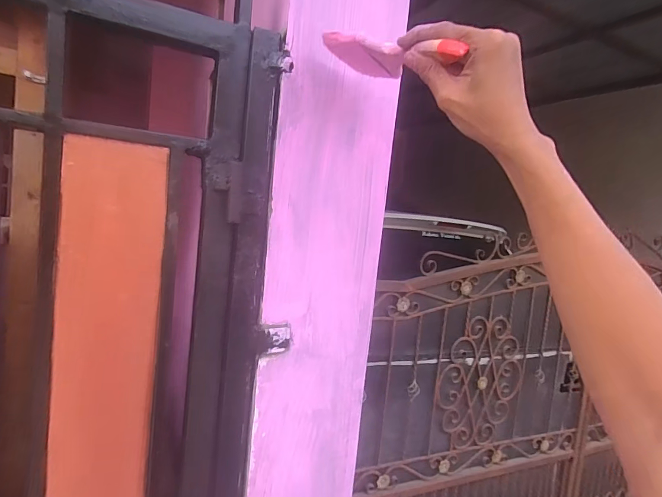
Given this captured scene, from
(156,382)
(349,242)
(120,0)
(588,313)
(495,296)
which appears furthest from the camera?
(495,296)

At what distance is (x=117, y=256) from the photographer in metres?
0.424

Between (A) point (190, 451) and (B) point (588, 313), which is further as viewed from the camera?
(A) point (190, 451)

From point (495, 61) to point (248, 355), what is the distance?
40.7cm

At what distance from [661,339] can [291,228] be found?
0.360 m

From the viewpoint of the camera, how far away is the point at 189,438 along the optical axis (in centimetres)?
47.7

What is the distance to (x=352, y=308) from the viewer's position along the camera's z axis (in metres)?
0.539

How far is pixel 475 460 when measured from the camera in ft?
5.936

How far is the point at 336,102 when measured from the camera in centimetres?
49.2

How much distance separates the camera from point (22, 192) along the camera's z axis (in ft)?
1.248

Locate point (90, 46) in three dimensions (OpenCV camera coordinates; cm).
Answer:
(-71.4, -60.0, 116.1)

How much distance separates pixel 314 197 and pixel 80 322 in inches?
11.64

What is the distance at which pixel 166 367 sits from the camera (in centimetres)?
45.7

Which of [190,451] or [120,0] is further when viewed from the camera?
[190,451]

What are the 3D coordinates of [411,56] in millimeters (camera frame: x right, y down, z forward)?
(71, -170, 344)

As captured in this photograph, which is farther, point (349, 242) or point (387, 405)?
point (387, 405)

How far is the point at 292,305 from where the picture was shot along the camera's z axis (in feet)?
1.633

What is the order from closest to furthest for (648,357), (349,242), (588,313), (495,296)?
(648,357), (588,313), (349,242), (495,296)

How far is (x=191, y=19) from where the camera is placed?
0.425 metres

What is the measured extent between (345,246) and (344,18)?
0.932 ft

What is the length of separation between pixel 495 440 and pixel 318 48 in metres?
1.975

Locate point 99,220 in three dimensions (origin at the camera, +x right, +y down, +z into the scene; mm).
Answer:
(-245, -29, 413)

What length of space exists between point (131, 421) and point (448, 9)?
2.350m
